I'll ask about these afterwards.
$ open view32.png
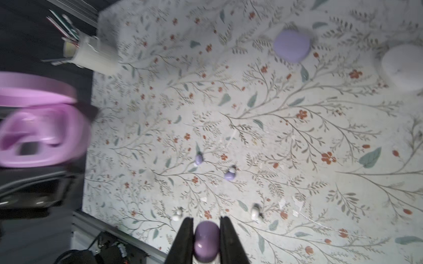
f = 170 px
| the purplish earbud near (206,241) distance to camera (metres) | 0.08 |
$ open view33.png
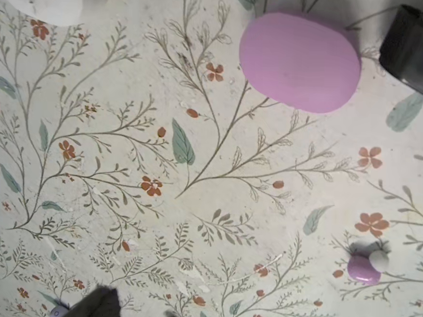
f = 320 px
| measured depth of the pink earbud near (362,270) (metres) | 0.20 |
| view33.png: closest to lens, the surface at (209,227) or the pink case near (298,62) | pink case near (298,62) |
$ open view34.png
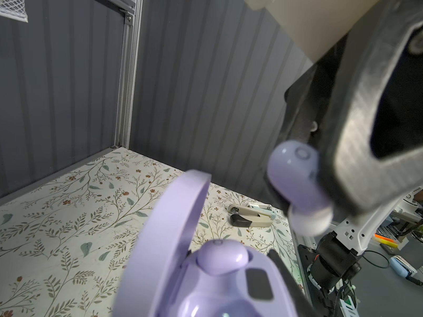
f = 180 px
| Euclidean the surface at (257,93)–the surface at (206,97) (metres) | 0.18 |
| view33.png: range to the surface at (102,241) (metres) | 0.33 |
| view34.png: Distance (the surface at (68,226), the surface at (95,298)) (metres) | 0.17 |
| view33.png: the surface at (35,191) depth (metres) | 0.34 |
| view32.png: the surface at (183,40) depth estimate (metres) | 0.43 |
